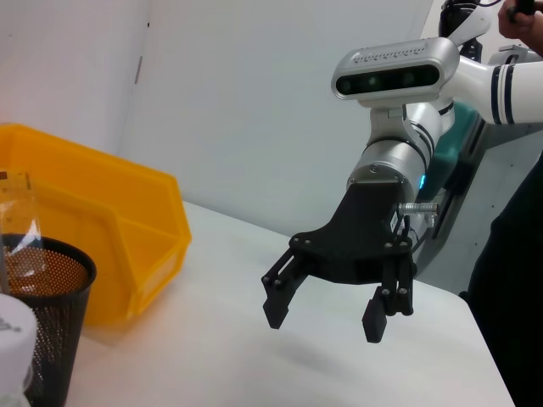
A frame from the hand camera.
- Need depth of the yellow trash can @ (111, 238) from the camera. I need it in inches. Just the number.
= 16.3
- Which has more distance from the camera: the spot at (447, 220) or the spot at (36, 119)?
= spot at (447, 220)
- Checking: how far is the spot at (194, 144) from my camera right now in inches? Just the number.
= 33.6
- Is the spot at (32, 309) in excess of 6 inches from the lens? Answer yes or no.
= Yes.
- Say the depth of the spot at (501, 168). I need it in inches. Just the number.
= 74.8
